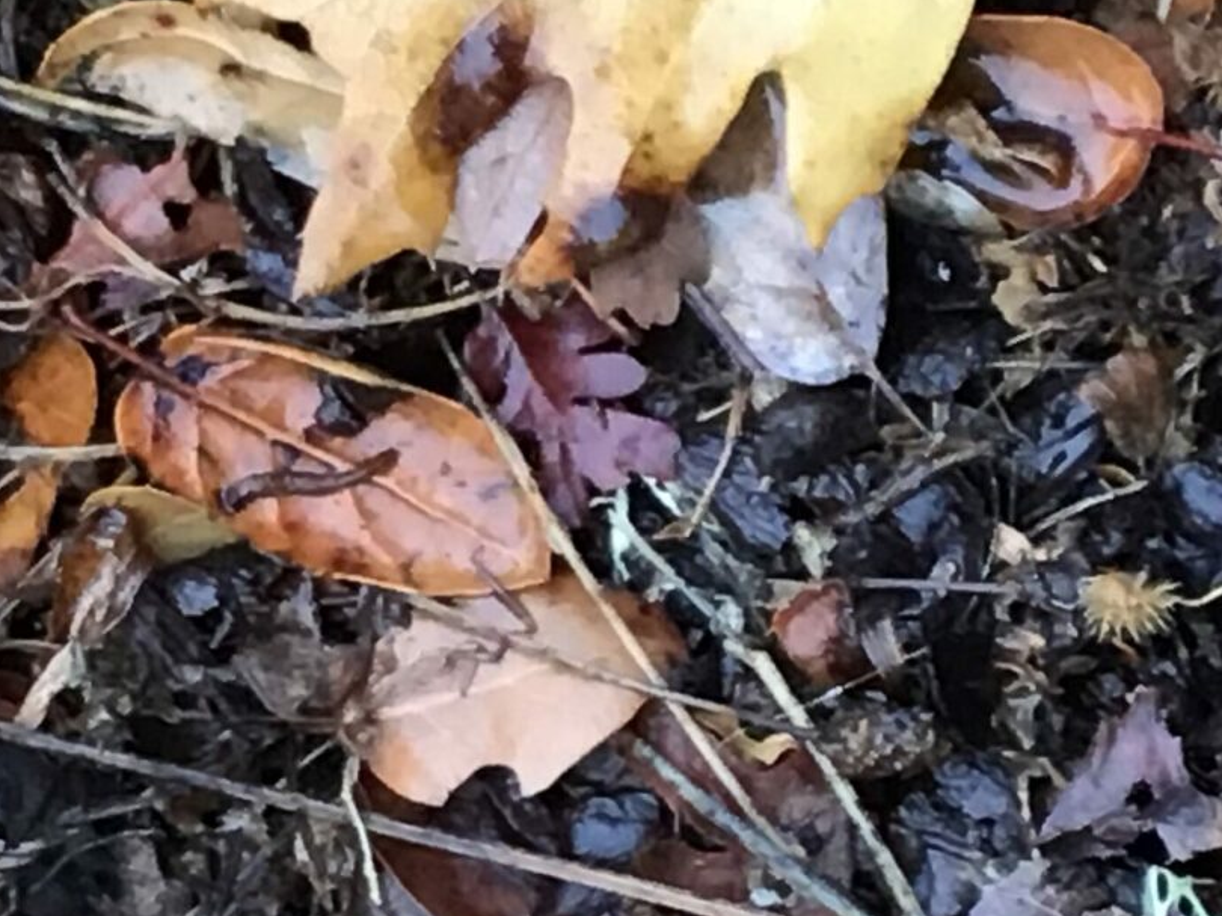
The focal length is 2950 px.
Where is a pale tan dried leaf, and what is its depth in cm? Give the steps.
Pixel: (322, 477)
Endpoints: (125, 385), (548, 553)
Apparent span = sqrt((548 - 125)**2 + (553 - 385)**2) = 455 px
True span ~ 5.1 cm
Distance = focal length * true span / apparent span = 2950 * 5.1 / 455 = 33.1 cm
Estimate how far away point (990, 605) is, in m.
0.33
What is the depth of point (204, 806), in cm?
34.8
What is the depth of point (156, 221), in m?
0.34
